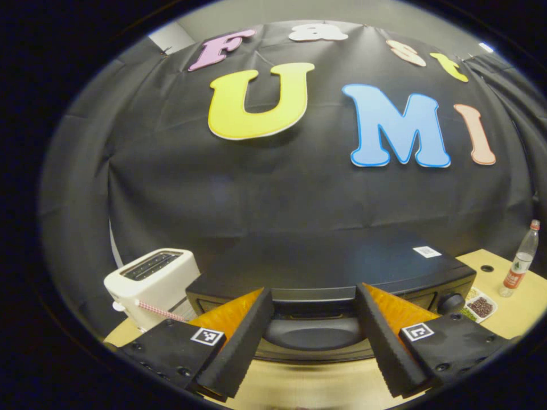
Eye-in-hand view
pixel x=404, y=295 z distance from camera:
4.6 inches
pixel x=360, y=300 ↔ pixel x=266, y=146 distance:
17.9 inches
distance between pixel x=404, y=295 and pixel x=324, y=267:
4.1 inches
